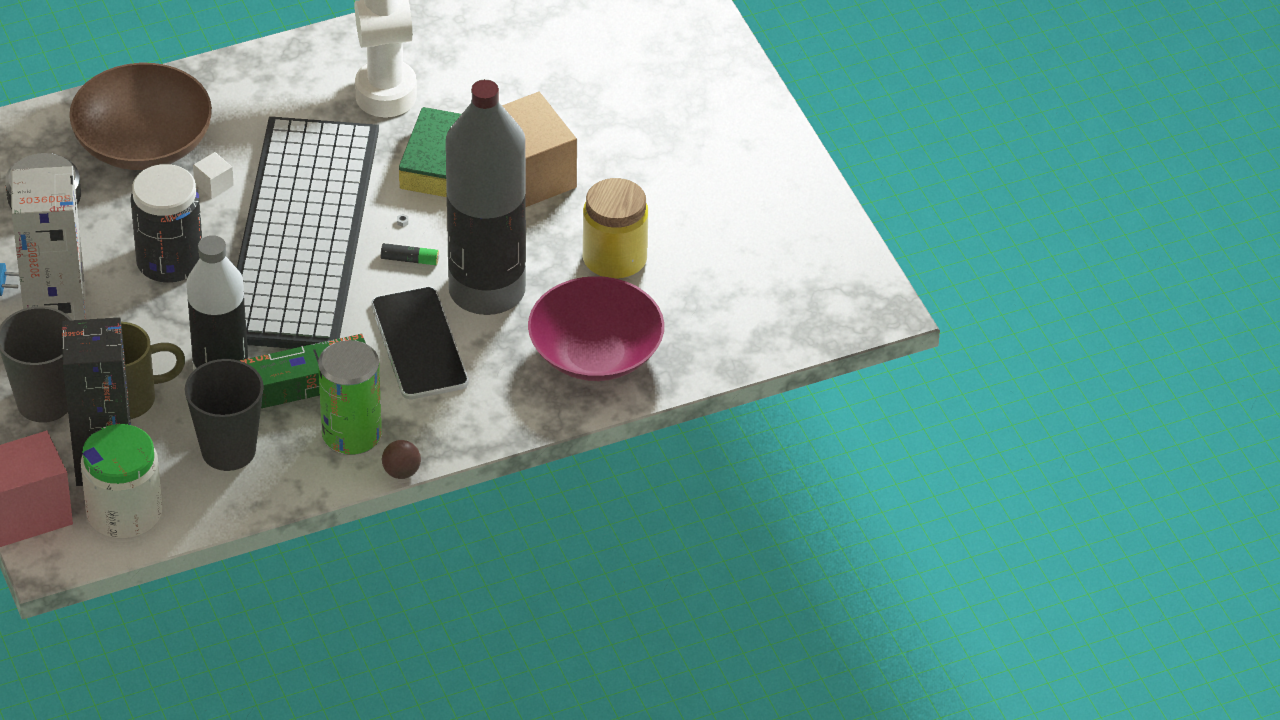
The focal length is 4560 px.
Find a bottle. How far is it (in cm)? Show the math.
Location: (486, 205)
Edge pixels: (447, 197), (525, 197)
Apparent size = 525 - 447 = 78 px
Real size ≈ 8.6 cm
Distance from the camera = focal length * real size / apparent size = 4560 * 8.6 / 78 = 502.8 cm
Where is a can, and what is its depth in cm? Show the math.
Location: (350, 397)
Edge pixels: (347, 340), (353, 454)
Apparent size = sqrt((353 - 347)^2 + (454 - 340)^2) = 114 px
Real size ≈ 13.2 cm
Distance from the camera = focal length * real size / apparent size = 4560 * 13.2 / 114 = 528.0 cm
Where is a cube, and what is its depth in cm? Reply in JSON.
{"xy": [213, 175], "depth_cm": 525.5}
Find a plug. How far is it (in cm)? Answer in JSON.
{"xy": [3, 278], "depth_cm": 516.4}
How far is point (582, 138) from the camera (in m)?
5.353
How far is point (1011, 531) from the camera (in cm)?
609.0
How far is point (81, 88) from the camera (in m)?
5.330
